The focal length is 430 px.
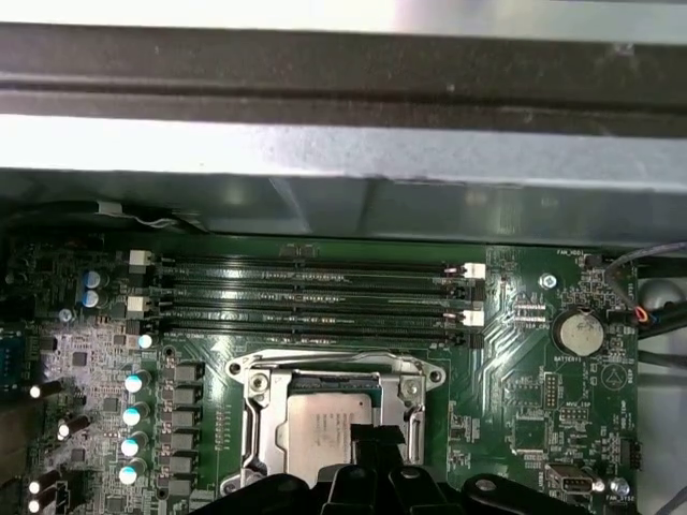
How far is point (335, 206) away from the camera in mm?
133

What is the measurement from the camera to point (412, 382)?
192 millimetres

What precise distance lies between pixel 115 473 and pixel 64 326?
0.242 ft

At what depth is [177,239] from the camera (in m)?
0.20

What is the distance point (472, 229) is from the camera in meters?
0.17

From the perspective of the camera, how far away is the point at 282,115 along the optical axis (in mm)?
54

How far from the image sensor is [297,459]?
190mm

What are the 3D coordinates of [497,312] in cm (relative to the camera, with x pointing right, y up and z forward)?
(7.3, -2.3, 20.1)

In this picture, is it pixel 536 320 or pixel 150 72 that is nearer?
pixel 150 72

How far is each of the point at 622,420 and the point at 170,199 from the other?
222 mm

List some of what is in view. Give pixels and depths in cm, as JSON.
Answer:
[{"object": "green motherboard", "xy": [514, 386], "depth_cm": 19.9}]

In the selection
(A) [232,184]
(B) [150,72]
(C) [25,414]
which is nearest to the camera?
(B) [150,72]

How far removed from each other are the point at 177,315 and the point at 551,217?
163 mm

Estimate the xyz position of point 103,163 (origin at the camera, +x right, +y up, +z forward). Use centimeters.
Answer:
(-3.1, 1.3, 5.4)

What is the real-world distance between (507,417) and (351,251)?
0.11 meters

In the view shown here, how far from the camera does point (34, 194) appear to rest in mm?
139

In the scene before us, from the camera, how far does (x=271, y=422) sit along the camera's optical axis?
0.19 meters

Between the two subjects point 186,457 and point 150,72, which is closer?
point 150,72
